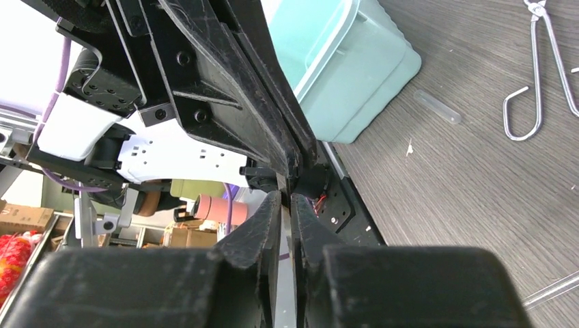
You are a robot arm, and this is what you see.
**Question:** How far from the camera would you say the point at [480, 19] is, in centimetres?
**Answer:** 32.9 centimetres

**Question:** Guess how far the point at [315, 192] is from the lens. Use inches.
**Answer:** 19.1 inches

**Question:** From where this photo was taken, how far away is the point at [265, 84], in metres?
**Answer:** 0.117 metres

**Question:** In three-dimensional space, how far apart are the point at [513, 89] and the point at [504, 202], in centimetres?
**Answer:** 10.9 centimetres

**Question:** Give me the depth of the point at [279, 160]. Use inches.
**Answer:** 4.6 inches

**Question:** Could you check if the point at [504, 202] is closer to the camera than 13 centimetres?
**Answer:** no

